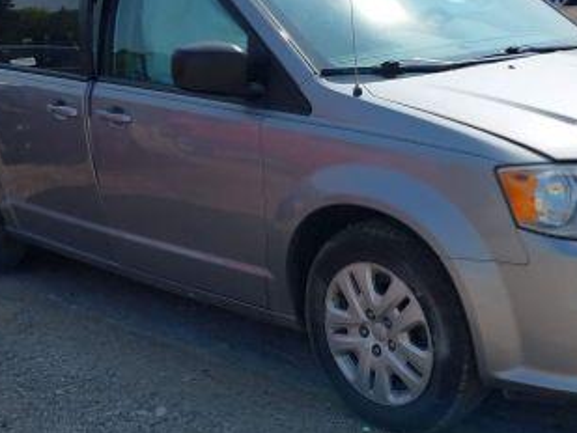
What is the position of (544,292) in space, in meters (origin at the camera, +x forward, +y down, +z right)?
(3.53, 0.24, 0.80)

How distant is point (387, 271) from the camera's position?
3.94 meters

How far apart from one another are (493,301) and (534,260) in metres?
0.20

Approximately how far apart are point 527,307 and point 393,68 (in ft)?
3.78

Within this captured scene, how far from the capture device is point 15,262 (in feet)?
21.8

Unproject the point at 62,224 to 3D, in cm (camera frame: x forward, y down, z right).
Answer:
(570, 4, -111)

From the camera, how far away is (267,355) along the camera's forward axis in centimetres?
502

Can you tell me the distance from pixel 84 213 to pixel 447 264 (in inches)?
90.5

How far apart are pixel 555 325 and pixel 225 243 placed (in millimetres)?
1556

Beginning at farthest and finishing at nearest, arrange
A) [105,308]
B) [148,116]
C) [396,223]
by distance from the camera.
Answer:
[105,308], [148,116], [396,223]

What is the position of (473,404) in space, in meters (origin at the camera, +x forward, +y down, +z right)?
(3.88, 0.64, 0.63)

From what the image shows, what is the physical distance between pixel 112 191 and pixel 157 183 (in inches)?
15.4

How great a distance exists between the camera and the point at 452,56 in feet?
14.7

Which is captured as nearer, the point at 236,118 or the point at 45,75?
the point at 236,118

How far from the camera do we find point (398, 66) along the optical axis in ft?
14.1

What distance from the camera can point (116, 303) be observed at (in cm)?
595

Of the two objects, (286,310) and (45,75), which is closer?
(286,310)

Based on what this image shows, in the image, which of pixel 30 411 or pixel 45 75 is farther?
pixel 45 75

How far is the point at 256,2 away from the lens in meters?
4.50

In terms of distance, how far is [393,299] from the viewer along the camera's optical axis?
13.0ft

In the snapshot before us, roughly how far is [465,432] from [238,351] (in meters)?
1.33

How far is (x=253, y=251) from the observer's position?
177 inches

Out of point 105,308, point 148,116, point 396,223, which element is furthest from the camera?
point 105,308
